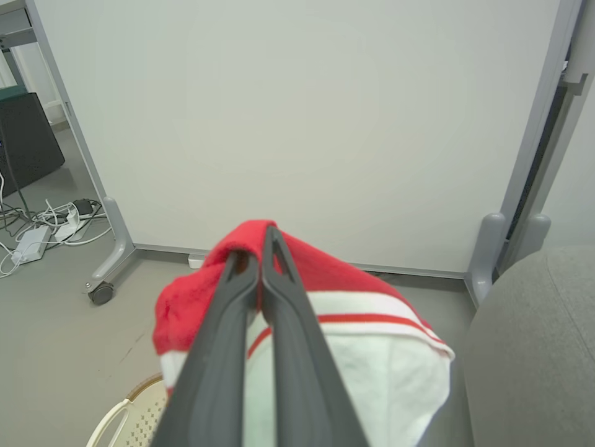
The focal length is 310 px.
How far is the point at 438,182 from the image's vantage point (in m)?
0.640

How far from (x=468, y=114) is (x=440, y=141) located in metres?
0.062

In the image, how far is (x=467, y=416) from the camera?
55.6 cm

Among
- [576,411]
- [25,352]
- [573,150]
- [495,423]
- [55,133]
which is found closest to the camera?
[576,411]

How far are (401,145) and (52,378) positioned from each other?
2.961 feet

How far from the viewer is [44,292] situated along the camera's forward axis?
84.1 centimetres

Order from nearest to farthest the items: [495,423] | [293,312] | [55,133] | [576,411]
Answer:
[293,312]
[576,411]
[495,423]
[55,133]

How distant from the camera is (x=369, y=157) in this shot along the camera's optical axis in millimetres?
634

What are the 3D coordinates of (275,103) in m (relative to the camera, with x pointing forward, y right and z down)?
(0.604, -0.045, -0.241)

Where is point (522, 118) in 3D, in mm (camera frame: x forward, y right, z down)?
(553, 391, -182)

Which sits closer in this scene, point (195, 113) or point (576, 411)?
point (576, 411)

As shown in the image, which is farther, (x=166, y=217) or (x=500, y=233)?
(x=166, y=217)

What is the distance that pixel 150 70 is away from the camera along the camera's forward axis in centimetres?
60.6

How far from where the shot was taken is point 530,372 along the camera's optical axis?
321mm

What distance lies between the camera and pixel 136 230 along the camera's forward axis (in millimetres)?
873

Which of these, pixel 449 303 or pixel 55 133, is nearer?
pixel 449 303

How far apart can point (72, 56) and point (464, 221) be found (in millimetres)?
938

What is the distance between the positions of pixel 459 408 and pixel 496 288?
0.871 feet

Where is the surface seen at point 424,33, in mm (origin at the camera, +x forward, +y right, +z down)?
(507, 207, -312)

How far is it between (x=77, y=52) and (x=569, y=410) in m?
0.960

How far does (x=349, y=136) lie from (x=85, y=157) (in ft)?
2.266

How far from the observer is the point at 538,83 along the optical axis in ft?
1.703

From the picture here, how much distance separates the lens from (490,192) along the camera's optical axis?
0.635 meters
